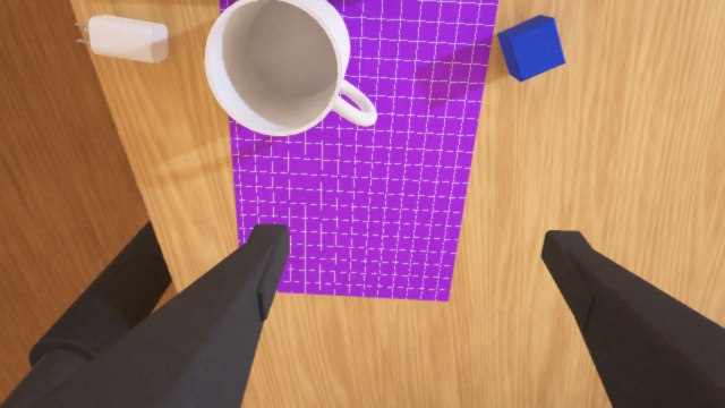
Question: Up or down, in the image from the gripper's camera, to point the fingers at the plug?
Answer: up

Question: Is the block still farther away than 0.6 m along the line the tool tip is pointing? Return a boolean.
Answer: false

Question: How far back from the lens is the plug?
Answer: 0.360 m

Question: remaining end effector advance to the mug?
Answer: 0.294 m

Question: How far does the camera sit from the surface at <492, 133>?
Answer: 0.423 m

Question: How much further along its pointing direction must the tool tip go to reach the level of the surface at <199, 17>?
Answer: 0.298 m

